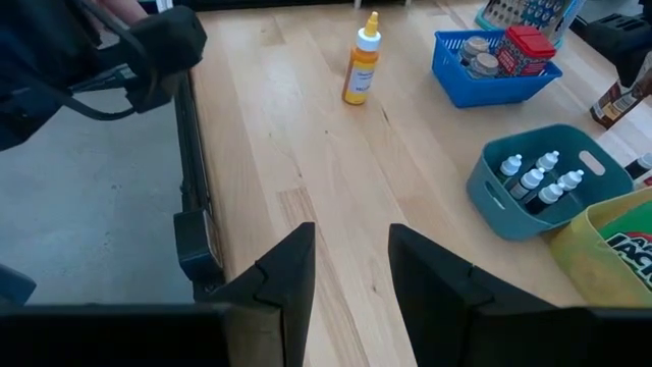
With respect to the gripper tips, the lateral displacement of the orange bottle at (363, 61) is 36 mm right.
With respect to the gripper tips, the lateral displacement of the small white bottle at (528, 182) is 215 mm right.
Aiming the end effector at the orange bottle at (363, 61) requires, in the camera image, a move up.
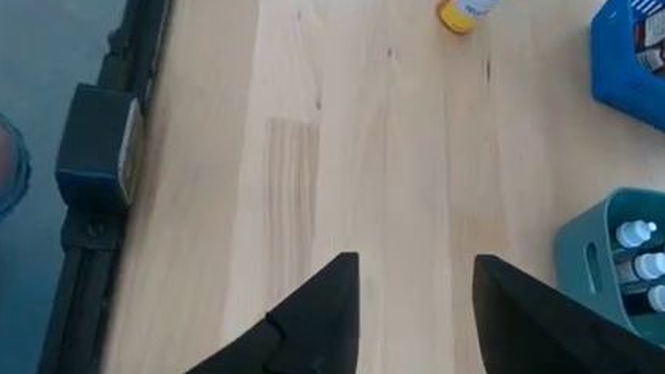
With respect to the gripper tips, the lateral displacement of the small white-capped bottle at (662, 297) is 189 mm right.
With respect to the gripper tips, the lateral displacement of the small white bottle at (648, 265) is 183 mm right.
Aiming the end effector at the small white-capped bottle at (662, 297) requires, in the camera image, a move down.
